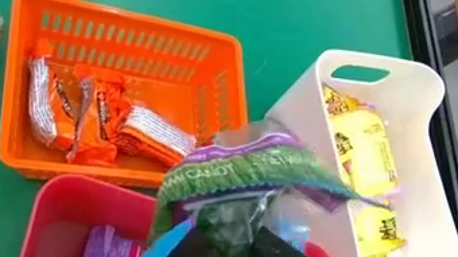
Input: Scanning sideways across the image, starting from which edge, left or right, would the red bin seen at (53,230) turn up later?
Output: right
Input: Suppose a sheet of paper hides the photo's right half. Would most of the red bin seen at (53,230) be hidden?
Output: no
